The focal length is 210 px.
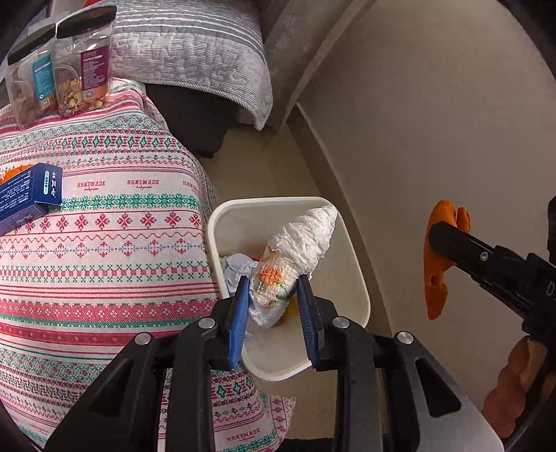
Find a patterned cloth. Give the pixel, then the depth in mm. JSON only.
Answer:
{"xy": [104, 243], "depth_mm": 173}

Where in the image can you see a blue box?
(27, 195)

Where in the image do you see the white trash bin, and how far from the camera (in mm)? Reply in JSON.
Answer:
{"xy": [351, 250], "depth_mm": 328}

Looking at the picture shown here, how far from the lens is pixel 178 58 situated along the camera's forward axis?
0.248 m

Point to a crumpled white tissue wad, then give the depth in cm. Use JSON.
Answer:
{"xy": [299, 250], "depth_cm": 11.5}

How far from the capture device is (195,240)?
0.731 ft

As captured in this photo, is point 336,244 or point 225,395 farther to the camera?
point 336,244

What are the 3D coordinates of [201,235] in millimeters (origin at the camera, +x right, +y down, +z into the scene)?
(-82, 7, 231)

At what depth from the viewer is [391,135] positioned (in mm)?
477

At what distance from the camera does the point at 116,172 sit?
0.200 m

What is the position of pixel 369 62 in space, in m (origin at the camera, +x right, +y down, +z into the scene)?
(0.293, -0.508, 0.452)

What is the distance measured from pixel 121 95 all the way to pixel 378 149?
62.0 cm

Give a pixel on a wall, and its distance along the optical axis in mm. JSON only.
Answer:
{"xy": [434, 104], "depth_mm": 346}

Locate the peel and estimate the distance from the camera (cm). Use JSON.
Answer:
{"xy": [435, 271], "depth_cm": 9.7}

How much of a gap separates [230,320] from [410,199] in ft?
1.820

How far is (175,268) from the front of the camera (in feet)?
0.661

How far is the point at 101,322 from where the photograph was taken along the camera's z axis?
0.144 meters

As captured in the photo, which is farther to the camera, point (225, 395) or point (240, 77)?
point (240, 77)

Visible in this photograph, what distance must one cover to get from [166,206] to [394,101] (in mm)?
598

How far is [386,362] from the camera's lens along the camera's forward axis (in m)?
0.063

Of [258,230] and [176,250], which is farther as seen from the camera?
[258,230]

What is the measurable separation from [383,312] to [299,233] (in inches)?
24.43

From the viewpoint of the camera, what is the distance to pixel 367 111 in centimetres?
52.0
